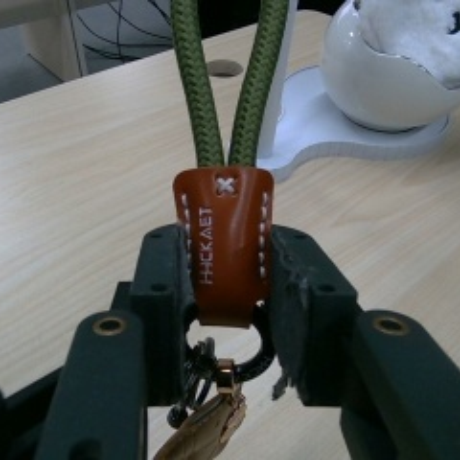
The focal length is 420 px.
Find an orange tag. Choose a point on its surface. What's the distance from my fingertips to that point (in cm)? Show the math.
Where the fingertips would meet: at (227, 257), depth ≈ 11.4 cm
Orange tag: at (223, 196), depth ≈ 9.3 cm
Ahead = object depth - fingertip depth = 9.3 - 11.4 = -2.1 cm
Right of the fingertips ≈ -0.3 cm
Down from the fingertips ≈ -1.5 cm
Total distance = √(ahead² + right² + down²) = √((-2.1)² + (-0.3)² + (-1.5)²) = 2.6 cm
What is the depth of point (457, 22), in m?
0.325
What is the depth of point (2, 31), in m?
2.294
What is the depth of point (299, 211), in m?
0.327
